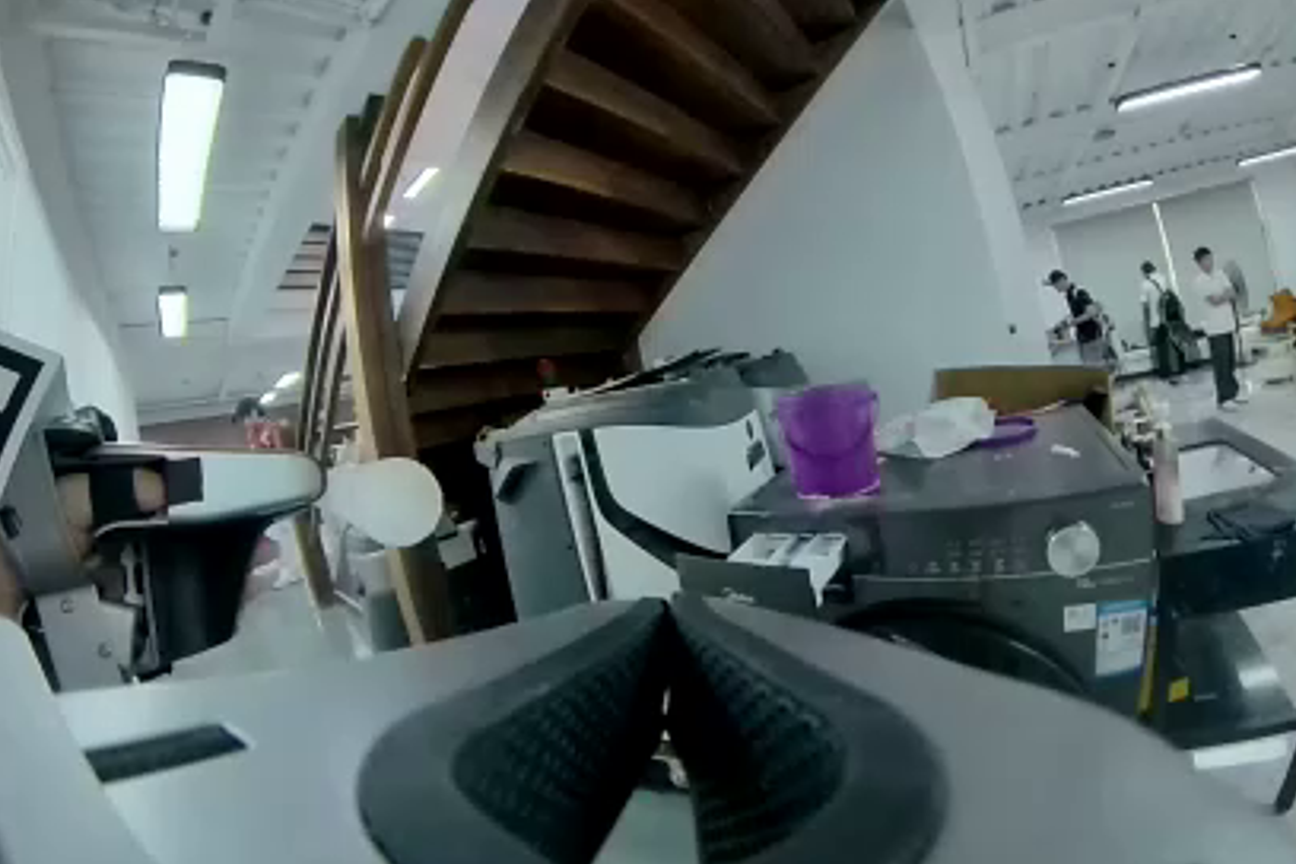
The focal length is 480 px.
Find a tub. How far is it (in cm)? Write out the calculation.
Pixel: (827, 439)
Opposite edges: (783, 439), (875, 439)
Size in the image = 875 - 783 = 92 px
Real size ≈ 14.6 cm
Depth = focal length × real size / size in the image = 480 × 14.6 / 92 = 76.2 cm
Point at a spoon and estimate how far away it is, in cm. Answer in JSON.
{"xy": [385, 503], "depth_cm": 22.9}
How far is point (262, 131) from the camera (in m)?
1.689
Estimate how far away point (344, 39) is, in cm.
139.3
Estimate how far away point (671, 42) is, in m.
1.336
